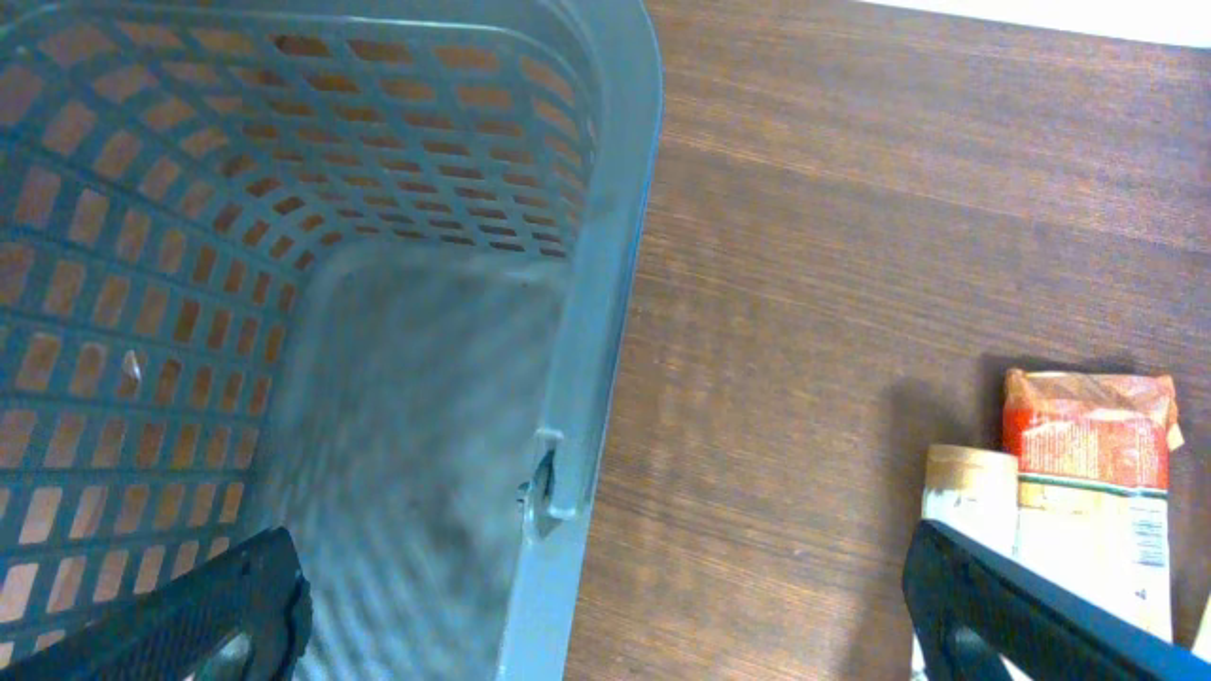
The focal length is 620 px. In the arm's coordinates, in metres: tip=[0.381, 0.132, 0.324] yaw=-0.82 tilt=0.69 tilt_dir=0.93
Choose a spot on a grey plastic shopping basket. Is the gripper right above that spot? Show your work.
Grey plastic shopping basket: pixel (606, 284)
Spot straight below the gripper: (676, 499)
Error right in the image ≈ -0.007 m
Error up in the image ≈ 0.058 m
Image right, in the arm's axes = (cos(yaw), sin(yaw)) = (cos(-0.82), sin(-0.82)) = (0.682, -0.731)
Image up, in the arm's axes = (-sin(yaw), cos(yaw)) = (0.731, 0.682)
Move = error right * image right + error up * image up = -0.007 * (0.682, -0.731) + 0.058 * (0.731, 0.682) = (0.038, 0.045) m
Target = tip + move = (0.381, 0.132) + (0.038, 0.045) = (0.419, 0.177) m
Length of the move = sqrt(0.038^2 + 0.045^2) = 0.059 m
Lined up (within 0.02 m)? 0.059 >= 0.02, so no
